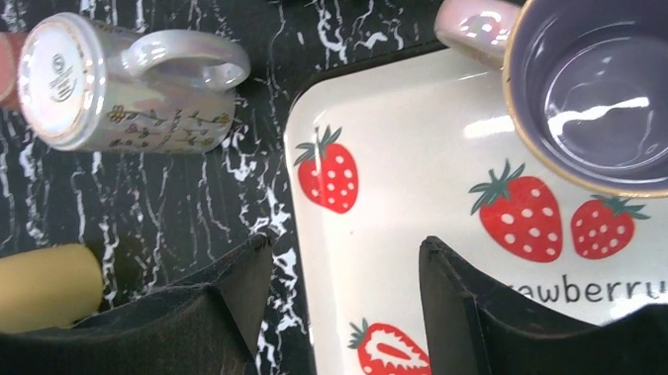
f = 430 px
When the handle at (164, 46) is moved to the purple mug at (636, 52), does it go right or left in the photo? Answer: Right.
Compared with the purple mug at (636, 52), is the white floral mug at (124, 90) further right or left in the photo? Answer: Left.
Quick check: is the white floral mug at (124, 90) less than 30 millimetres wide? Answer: No.
